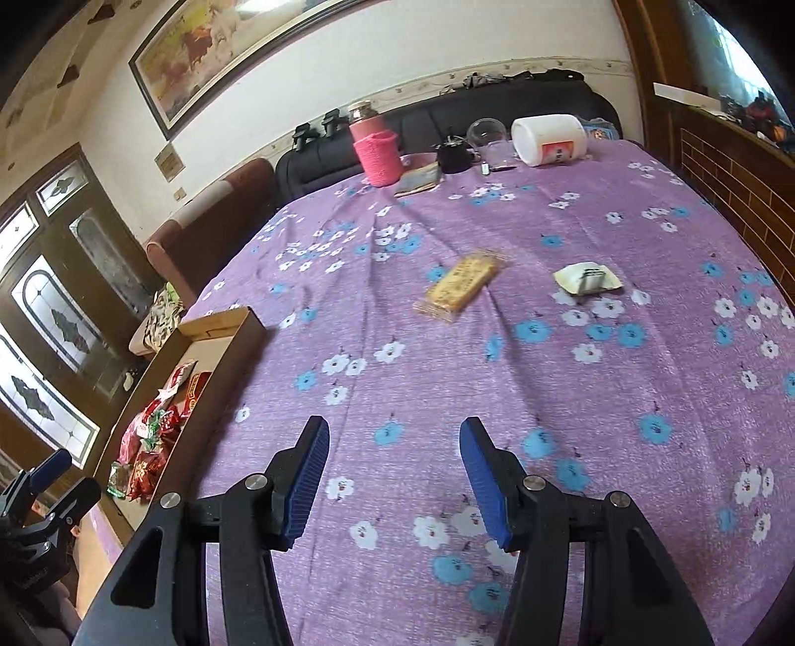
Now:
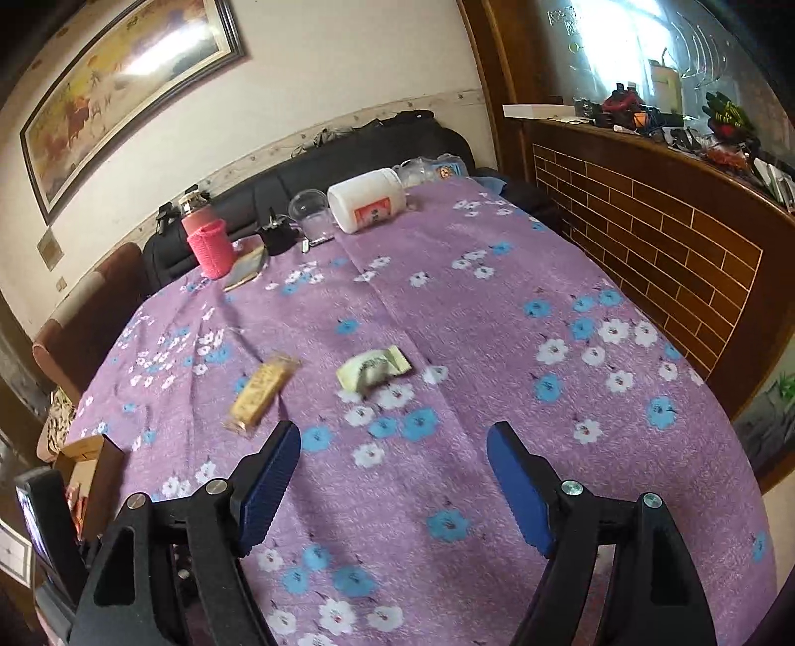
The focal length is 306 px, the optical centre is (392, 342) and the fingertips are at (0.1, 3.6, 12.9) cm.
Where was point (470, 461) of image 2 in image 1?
[672, 376]
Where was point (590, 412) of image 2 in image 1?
[750, 365]
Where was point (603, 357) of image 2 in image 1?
[760, 325]
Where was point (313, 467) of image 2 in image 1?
[530, 357]
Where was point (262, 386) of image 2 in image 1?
[468, 275]
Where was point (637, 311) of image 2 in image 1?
[783, 298]
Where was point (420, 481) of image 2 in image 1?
[634, 384]
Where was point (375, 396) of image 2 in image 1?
[589, 304]
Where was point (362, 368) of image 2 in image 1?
[584, 274]
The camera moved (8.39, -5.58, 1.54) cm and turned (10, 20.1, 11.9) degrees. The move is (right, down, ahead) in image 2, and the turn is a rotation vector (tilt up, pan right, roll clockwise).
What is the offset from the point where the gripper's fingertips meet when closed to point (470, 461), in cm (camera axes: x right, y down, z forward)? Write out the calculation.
Match in image 1: (672, 376)
Lens distortion: too large to triangulate
Estimated depth ≈ 17.6 cm
Right of the camera ≈ 4.8 cm
Down from the camera ≈ 7.4 cm
From the fingertips = (right, down, depth) - fingertips = (4.8, 7.4, 17.6) - (0.1, 3.6, 12.9) = (4.7, 3.8, 4.7) cm
Between the fingers? no
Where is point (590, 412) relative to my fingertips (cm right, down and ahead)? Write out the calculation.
Match in image 1: (750, 365)
Lens distortion: too large to triangulate
Estimated depth ≈ 17.2 cm
Right of the camera ≈ 13.3 cm
Down from the camera ≈ 4.7 cm
From the fingertips = (right, down, depth) - fingertips = (13.3, 4.7, 17.2) - (0.1, 3.6, 12.9) = (13.2, 1.1, 4.3) cm
Between the fingers? no
